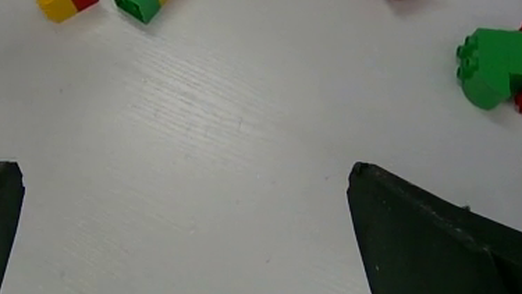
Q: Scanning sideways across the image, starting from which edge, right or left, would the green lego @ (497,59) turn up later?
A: left
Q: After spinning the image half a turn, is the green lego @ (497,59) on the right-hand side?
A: no
